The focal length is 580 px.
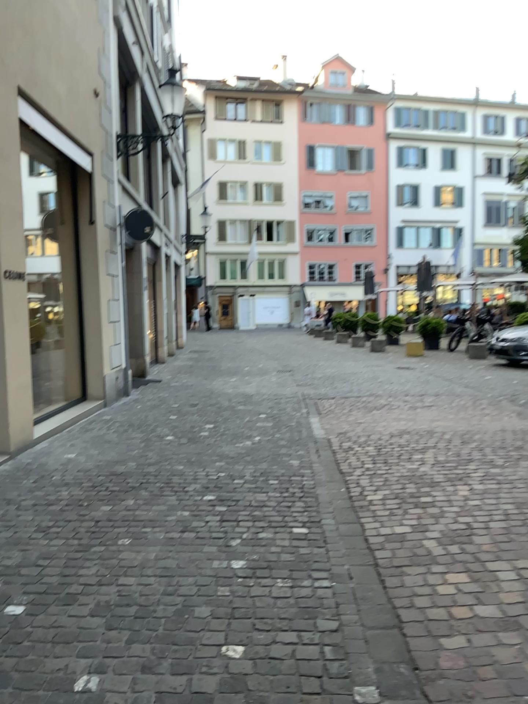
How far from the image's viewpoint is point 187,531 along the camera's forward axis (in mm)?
3494

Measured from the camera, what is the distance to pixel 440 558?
9.94 feet

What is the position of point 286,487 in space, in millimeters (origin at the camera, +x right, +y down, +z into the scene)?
(174, 1071, 4398)

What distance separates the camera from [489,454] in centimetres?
480

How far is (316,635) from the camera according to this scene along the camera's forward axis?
2.38m

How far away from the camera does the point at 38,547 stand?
3.25m

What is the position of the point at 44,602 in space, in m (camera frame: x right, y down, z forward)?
(-0.99, 1.16, 2.64)

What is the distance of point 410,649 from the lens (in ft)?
7.45

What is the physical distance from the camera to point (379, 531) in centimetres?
346

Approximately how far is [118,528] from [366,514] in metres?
1.55

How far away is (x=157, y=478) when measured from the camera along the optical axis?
4.51m

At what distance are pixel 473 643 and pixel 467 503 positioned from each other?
1626 mm

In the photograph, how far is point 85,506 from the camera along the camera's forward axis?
391 cm

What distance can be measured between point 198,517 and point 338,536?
910 mm

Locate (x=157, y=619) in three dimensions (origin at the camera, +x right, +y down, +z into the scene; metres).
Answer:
(-0.45, 1.17, 2.50)
